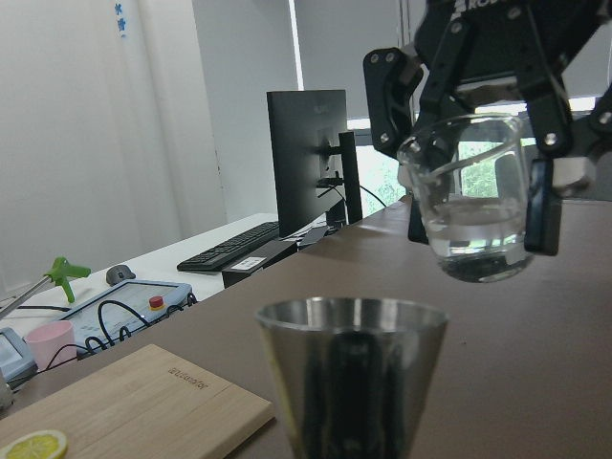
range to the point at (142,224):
2.7 m
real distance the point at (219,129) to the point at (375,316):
2.3 m
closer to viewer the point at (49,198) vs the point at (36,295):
The point at (36,295)
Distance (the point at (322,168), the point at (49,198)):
1.8 m
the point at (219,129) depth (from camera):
2.4 m
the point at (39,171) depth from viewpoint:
2.3 m
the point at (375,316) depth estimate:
0.2 m
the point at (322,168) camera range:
1.2 m
